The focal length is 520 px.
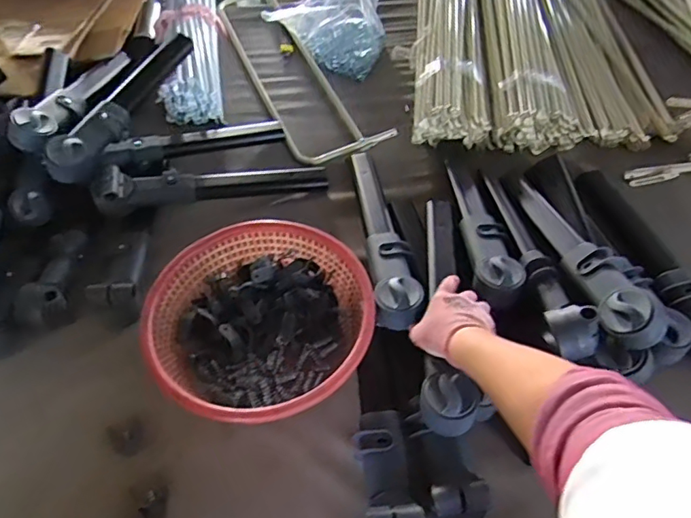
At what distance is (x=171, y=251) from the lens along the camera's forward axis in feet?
2.898

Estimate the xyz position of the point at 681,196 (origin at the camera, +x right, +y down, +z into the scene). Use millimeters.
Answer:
(576, -108, 896)

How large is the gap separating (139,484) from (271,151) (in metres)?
0.626

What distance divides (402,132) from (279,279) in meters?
0.436

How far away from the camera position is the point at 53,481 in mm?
902

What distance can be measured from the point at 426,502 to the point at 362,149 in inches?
25.76

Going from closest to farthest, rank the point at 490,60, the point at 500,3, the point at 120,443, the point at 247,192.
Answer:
the point at 120,443 → the point at 247,192 → the point at 490,60 → the point at 500,3

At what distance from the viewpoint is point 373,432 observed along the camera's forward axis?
0.648 metres

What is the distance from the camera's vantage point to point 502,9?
1.152 m

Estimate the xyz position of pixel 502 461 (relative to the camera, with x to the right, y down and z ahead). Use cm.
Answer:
(19.8, 25.4, 65.6)

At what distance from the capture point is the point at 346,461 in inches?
26.26

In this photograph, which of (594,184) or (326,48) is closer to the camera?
(594,184)

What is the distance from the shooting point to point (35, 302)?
2.509 feet

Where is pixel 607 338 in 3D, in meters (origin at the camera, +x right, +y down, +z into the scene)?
(0.337, 0.103, 0.670)

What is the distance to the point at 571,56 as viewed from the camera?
1.068 metres

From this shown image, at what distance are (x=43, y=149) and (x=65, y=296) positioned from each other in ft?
0.816

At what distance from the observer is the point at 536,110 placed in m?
0.938

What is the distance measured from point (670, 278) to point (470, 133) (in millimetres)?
407

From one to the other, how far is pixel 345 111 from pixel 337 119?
0.96 inches

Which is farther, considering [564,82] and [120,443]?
[564,82]

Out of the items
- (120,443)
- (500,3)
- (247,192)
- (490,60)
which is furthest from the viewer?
(500,3)

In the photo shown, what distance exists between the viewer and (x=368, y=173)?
37.18 inches
